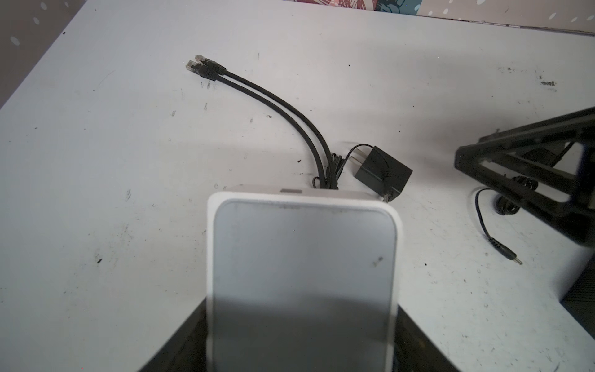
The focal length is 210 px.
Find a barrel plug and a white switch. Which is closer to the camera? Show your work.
Barrel plug: at (507, 253), depth ≈ 21.9 cm
White switch: at (302, 257), depth ≈ 7.3 cm
Depths: 7.3 < 21.9
Answer: white switch
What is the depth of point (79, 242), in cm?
19.9
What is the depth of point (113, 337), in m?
0.173
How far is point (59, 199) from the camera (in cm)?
21.5
